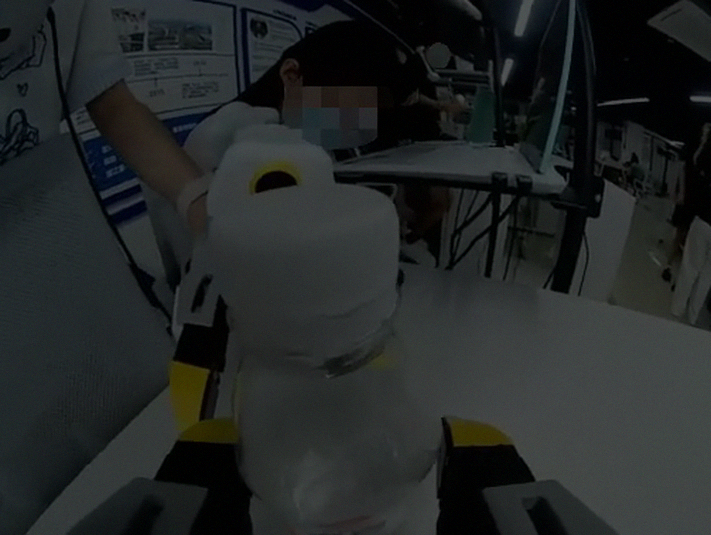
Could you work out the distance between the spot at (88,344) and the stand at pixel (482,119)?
128.2 cm
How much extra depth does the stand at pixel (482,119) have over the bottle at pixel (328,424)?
94.0 cm
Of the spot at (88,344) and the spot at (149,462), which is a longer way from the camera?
the spot at (88,344)
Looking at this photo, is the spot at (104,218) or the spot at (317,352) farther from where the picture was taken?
the spot at (104,218)
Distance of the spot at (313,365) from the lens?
6.0 cm
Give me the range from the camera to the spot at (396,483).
6.7 cm
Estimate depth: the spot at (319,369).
6.0 cm
